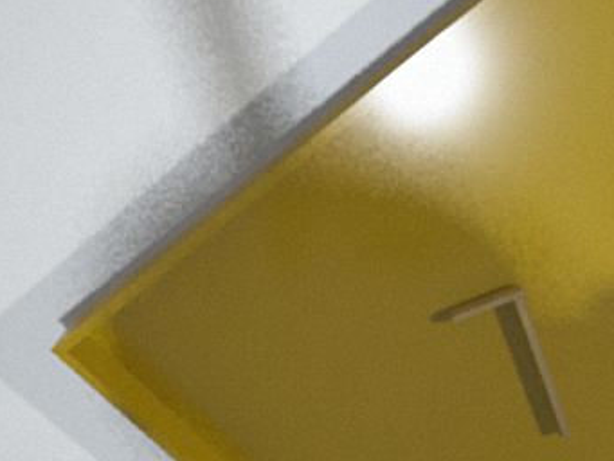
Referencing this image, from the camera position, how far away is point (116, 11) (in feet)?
0.529

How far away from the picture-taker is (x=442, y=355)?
185 millimetres

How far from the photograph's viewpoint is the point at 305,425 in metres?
0.194

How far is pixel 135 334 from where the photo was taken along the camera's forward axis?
18.5 centimetres

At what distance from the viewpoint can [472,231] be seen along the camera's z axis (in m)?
0.172

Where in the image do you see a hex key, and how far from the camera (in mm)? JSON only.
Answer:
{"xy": [532, 344], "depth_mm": 179}

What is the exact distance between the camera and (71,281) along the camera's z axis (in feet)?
0.606

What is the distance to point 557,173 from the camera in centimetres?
16.6
